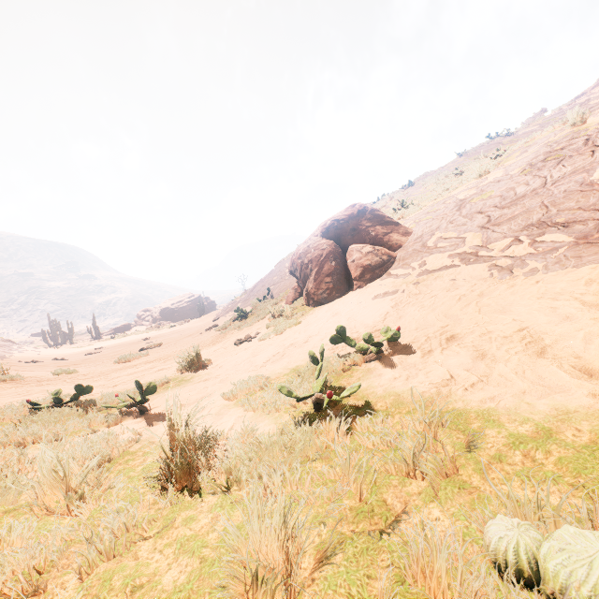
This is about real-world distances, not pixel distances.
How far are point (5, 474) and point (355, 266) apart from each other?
6.99m

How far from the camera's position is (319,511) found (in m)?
1.47

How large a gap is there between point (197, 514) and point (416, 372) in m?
2.17

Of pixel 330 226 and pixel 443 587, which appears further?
pixel 330 226

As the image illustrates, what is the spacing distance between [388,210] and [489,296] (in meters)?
11.1

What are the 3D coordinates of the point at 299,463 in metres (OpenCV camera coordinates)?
(0.00, 0.94, 1.71)

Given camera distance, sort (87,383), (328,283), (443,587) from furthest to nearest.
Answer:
1. (328,283)
2. (87,383)
3. (443,587)

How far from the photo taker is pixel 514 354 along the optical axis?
266cm

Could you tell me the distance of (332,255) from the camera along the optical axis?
8148 millimetres

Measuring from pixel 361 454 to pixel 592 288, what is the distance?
3.48 metres

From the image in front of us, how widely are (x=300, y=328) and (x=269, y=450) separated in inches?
179

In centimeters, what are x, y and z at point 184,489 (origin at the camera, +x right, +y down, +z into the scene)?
(-71, 118, 187)

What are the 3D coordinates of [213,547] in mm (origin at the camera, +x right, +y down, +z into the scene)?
(-393, 1137, 1376)

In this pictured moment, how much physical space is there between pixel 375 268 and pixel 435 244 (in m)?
1.48

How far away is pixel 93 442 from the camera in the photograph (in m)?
2.66

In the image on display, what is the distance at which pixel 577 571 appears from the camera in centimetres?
81

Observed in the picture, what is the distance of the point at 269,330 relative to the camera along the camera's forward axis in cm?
757

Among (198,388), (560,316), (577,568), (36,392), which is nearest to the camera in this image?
(577,568)

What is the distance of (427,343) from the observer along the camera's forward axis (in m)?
3.54

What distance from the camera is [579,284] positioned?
358cm

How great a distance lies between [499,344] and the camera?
2906 mm

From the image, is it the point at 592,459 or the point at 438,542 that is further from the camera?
the point at 592,459

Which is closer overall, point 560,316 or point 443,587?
point 443,587
